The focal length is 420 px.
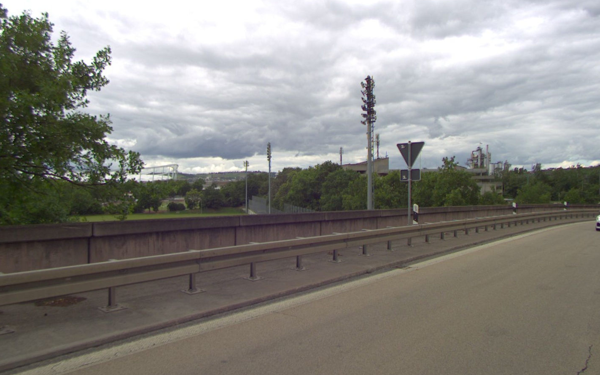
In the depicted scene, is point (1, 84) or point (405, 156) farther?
point (405, 156)

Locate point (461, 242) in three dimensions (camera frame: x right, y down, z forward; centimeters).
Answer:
(494, 165, 1349)

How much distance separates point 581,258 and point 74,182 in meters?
12.0

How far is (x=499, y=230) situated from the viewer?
1830 centimetres

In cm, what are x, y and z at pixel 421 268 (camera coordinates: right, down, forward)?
(255, 165, 922)

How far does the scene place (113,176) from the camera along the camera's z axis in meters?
7.61

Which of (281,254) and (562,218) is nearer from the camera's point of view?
(281,254)

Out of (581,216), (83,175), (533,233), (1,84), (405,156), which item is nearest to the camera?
(1,84)

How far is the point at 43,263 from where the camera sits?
212 inches

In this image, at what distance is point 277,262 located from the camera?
8.75 m

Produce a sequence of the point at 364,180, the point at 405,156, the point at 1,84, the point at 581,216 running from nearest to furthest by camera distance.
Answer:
1. the point at 1,84
2. the point at 405,156
3. the point at 581,216
4. the point at 364,180

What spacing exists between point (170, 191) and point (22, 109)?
10.6ft

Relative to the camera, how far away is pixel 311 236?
869cm

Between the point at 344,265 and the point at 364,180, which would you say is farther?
the point at 364,180

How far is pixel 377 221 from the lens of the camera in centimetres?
1298

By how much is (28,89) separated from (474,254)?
10.7m

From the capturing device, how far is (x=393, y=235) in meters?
10.7

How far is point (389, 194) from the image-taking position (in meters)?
49.6

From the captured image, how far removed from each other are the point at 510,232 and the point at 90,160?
16459mm

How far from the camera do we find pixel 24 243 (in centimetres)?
520

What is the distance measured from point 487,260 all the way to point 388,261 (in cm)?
280

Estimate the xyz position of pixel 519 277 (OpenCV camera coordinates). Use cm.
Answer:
(412, 165, 837)

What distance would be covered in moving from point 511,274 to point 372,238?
2802 millimetres
